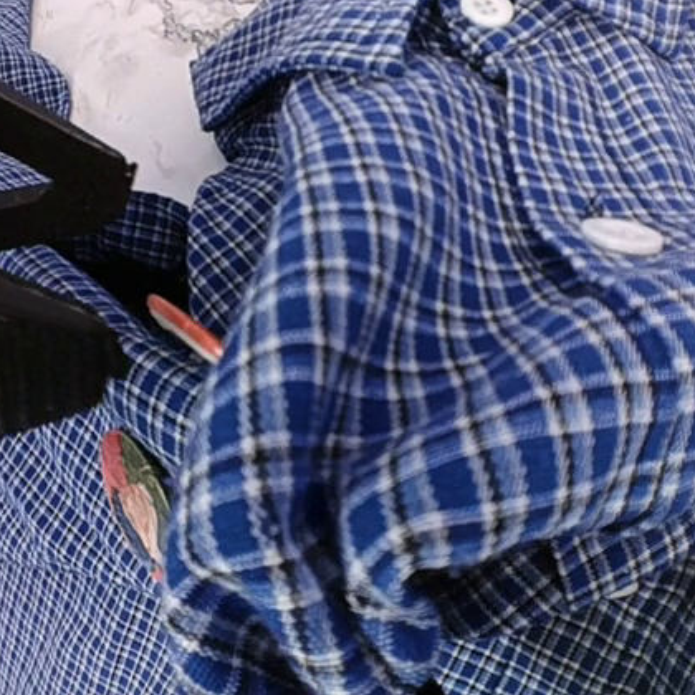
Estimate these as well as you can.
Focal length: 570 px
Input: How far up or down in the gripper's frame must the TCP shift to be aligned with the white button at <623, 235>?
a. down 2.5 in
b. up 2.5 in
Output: b
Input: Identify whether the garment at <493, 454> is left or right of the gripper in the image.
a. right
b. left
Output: a
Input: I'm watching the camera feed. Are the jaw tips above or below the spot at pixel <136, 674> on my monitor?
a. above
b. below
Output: a
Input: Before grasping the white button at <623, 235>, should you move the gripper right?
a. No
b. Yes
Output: b
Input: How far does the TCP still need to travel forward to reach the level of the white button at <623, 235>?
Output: 0.3 in
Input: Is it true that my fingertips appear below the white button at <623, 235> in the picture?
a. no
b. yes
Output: b
